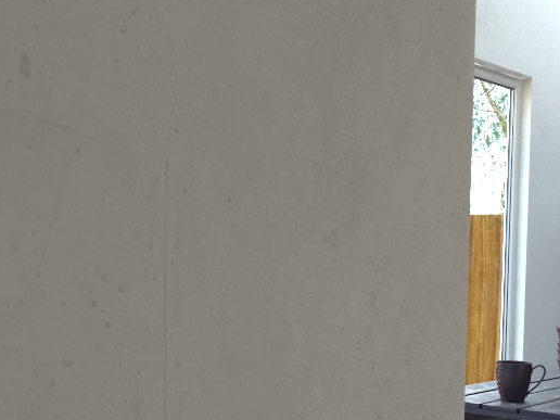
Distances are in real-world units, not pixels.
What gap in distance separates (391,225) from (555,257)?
184 inches

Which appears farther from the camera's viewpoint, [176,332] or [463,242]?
[463,242]

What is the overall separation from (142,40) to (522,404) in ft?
7.42

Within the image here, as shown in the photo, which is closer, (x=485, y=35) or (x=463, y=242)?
(x=463, y=242)

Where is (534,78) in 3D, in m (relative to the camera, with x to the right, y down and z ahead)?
(1.31, -0.66, 5.03)

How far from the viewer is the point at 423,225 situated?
83 centimetres

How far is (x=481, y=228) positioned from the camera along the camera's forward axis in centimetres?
476

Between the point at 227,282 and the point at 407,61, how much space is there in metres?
0.28

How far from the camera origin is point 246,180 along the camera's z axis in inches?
25.9

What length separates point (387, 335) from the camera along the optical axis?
788mm

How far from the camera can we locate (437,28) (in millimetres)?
851

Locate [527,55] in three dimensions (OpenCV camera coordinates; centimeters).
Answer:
(126, -76, 498)

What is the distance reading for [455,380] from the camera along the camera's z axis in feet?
2.86

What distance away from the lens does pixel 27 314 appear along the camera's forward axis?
0.52 m

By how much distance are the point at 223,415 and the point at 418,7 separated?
1.30 feet

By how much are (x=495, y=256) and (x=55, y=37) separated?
4.51 meters

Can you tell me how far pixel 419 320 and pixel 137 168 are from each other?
34 centimetres

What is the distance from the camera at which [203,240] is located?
2.05 ft

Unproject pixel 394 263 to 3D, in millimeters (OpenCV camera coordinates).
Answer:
(95, 45, 796)

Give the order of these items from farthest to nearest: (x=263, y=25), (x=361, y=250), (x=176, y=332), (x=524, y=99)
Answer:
1. (x=524, y=99)
2. (x=361, y=250)
3. (x=263, y=25)
4. (x=176, y=332)

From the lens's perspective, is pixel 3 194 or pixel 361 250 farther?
pixel 361 250

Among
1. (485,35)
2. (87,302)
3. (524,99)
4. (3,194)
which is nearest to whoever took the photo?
(3,194)

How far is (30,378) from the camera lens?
518 millimetres
